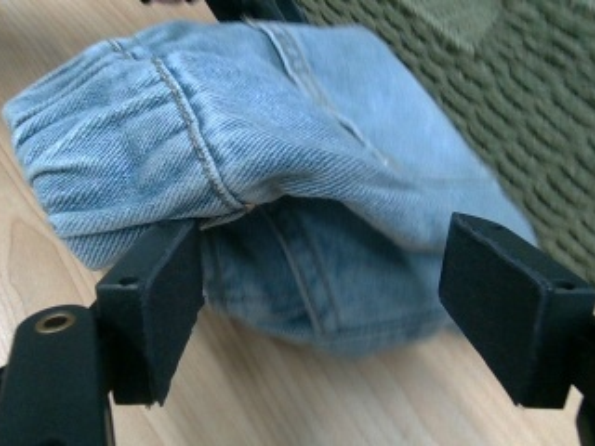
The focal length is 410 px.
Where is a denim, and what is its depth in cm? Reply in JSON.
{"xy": [261, 129], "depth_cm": 9.2}
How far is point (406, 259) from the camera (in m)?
0.142
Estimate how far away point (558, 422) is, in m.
0.198
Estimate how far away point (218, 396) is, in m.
0.173
